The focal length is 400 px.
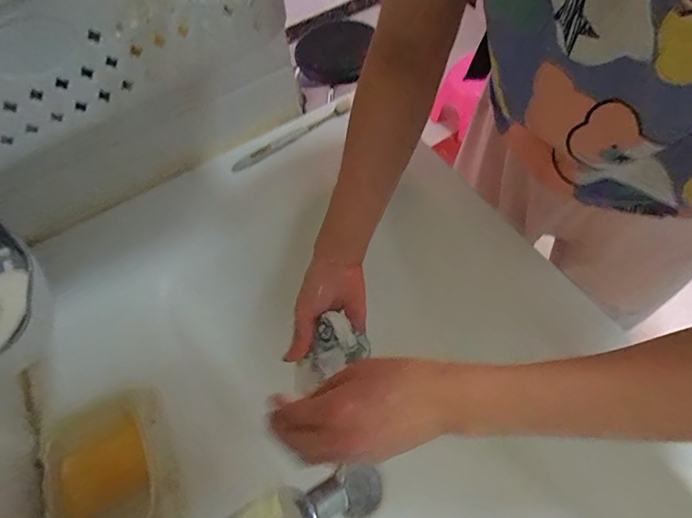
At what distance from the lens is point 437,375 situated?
0.273 m

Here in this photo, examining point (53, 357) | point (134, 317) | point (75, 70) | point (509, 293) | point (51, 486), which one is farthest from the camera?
point (509, 293)

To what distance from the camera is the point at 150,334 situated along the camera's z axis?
1.408 ft

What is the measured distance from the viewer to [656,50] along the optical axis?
0.199 meters

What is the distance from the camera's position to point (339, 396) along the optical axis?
0.274m

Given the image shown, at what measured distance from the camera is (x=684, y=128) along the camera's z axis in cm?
23.0

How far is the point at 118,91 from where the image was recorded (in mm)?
268

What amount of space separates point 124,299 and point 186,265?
7.1cm

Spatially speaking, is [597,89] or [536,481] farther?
[536,481]

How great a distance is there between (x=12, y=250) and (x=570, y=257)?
60.0cm

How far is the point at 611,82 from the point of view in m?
0.236

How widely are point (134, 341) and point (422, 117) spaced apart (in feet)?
1.239

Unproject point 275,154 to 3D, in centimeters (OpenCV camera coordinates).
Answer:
(-9.0, -13.4, 50.9)

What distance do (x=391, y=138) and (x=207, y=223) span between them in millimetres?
231

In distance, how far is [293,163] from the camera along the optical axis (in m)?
0.503

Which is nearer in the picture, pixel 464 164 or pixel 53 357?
pixel 53 357

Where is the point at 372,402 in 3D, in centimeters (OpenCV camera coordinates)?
(1.8, 9.7, 26.9)

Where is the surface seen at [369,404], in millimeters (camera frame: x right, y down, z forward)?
(16, 98, 268)

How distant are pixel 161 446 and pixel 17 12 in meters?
0.324

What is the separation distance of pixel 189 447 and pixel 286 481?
114 millimetres

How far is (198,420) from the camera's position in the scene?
1.456ft

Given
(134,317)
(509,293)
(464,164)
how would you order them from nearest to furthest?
(134,317) → (464,164) → (509,293)

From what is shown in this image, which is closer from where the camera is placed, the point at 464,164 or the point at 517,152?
the point at 517,152
